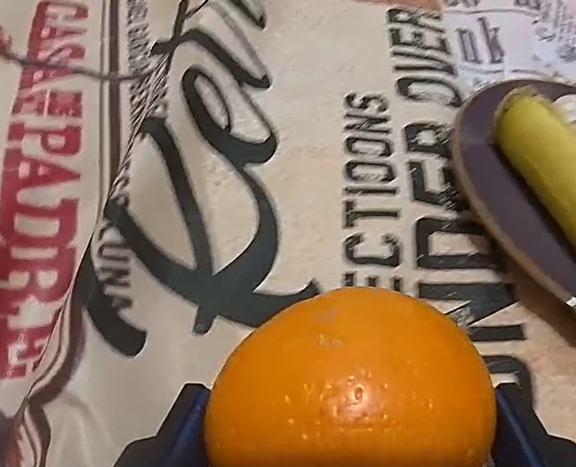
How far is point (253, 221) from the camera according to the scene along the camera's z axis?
0.655 feet

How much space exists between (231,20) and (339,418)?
242mm

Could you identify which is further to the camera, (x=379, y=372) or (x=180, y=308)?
(x=180, y=308)

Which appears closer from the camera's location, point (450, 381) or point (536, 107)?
point (450, 381)

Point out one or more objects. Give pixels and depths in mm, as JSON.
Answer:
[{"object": "tablecloth", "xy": [273, 82], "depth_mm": 262}]

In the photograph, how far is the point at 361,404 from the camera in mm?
87

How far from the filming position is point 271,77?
265 millimetres

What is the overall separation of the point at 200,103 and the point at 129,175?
0.186 feet

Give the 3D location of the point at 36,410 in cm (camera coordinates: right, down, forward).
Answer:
(-8.6, 5.7, 14.3)

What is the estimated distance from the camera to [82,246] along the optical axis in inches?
7.72

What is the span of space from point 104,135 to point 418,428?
20.6 centimetres

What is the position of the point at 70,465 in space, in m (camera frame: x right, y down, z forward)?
(-0.070, 0.070, 0.133)

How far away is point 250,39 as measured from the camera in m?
0.271

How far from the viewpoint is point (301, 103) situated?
25.2 centimetres

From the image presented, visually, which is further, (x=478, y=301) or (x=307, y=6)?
(x=307, y=6)

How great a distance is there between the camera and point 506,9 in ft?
1.079

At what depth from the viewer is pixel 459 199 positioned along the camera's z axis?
20.8 cm

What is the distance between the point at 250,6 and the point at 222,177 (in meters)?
0.133
